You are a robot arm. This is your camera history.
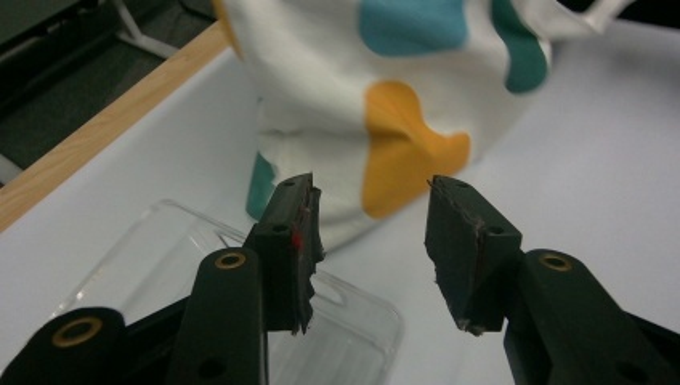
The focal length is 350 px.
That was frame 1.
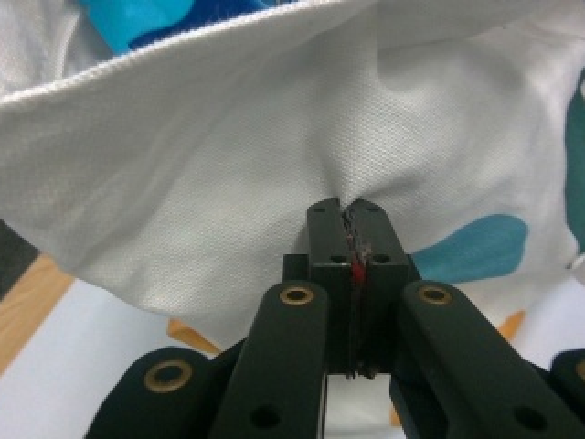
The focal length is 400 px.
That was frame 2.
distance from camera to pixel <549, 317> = 23.6 cm
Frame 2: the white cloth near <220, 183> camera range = 12.2 cm
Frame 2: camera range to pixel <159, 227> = 12.0 cm
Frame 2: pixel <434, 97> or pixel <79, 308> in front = pixel <434, 97>
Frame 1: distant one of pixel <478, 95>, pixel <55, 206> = pixel <55, 206>
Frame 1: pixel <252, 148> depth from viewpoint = 32.7 cm
